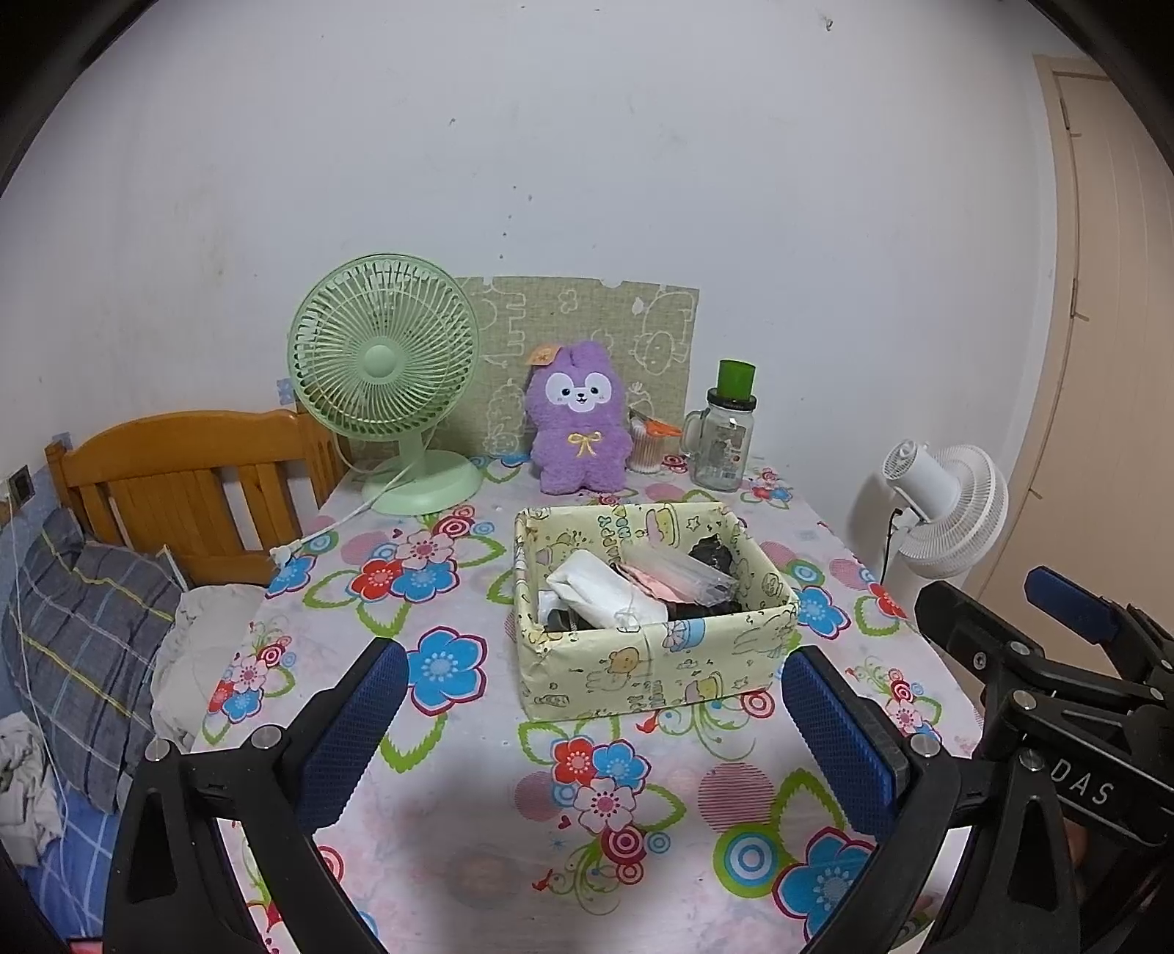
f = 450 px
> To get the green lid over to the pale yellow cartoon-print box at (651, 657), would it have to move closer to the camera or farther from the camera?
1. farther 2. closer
2
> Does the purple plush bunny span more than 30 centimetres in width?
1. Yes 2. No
2
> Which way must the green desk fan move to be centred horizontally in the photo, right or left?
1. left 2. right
2
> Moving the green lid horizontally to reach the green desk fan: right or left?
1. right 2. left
2
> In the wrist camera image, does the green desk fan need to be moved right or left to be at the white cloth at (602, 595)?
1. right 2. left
1
